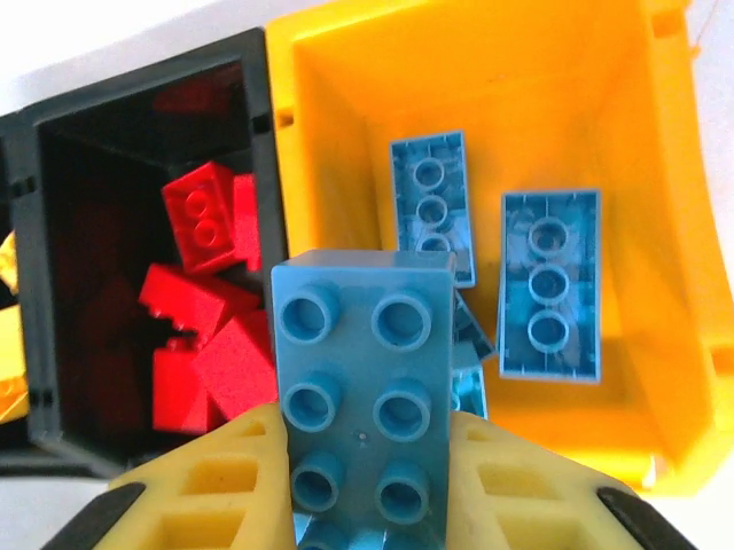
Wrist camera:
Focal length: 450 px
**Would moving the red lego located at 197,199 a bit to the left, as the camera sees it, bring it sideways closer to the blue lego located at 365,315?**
no

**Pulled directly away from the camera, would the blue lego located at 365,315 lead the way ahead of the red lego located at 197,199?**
no

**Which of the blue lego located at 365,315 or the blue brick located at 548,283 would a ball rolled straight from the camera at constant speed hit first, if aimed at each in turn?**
the blue lego

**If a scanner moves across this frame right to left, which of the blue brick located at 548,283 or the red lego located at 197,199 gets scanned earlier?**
the blue brick

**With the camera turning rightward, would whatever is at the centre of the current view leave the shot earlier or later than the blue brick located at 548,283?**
earlier

